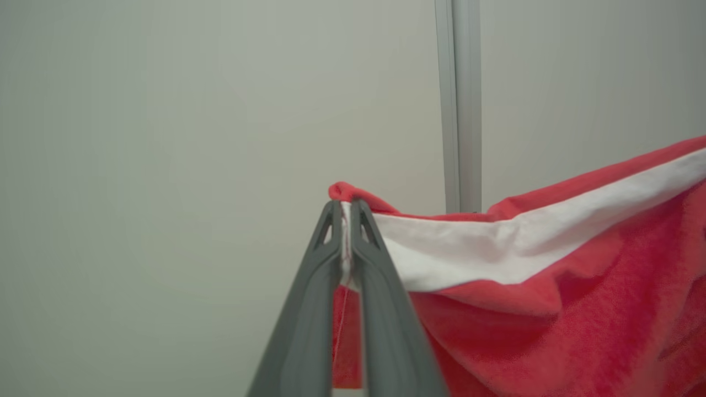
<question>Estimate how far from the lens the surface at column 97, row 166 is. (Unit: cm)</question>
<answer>The camera is 31.4 centimetres from the surface at column 97, row 166.</answer>
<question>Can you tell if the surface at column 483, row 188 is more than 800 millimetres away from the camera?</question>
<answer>no</answer>
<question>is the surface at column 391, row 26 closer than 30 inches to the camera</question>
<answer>yes</answer>
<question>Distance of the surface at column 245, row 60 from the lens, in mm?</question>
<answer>That's 329 millimetres.</answer>
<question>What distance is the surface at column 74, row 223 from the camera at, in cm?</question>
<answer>Estimated at 31.8 centimetres.</answer>
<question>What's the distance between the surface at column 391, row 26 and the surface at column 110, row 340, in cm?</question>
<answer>My estimate is 57.5 centimetres.</answer>
